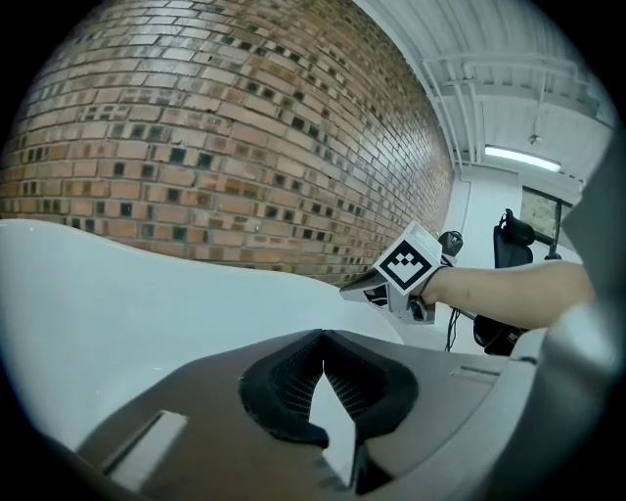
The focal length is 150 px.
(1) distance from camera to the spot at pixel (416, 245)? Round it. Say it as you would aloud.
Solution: Seven inches
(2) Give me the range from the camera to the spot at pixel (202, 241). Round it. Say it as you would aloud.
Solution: Seventeen inches
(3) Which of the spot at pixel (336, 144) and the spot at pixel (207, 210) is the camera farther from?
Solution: The spot at pixel (336, 144)
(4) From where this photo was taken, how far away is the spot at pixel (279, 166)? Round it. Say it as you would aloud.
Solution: Nineteen inches
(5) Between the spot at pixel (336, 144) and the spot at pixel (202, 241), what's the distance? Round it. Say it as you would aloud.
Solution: Twenty-six inches
